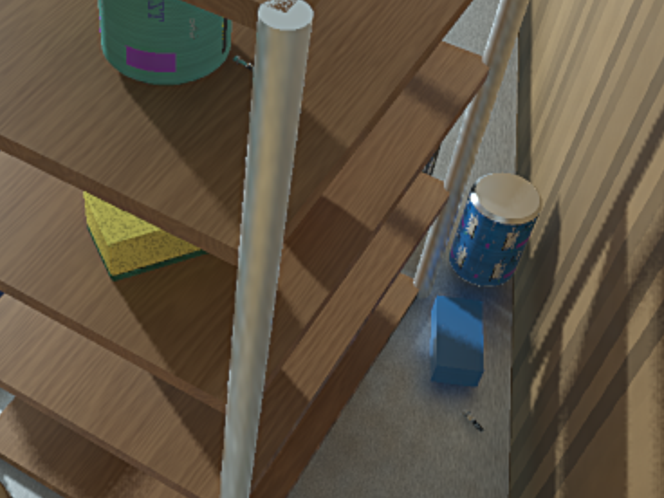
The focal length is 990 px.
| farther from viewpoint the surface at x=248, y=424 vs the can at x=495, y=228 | The can at x=495, y=228. |
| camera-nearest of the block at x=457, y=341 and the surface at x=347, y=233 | The surface at x=347, y=233. |
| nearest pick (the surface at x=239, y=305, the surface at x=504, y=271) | The surface at x=239, y=305. |
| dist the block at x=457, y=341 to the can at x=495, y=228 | 124 mm. |
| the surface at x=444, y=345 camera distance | 1038 mm. |
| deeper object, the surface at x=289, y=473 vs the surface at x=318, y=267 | The surface at x=289, y=473. |
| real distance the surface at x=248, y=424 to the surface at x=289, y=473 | 335 mm. |
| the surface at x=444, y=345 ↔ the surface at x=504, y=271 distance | 128 mm. |
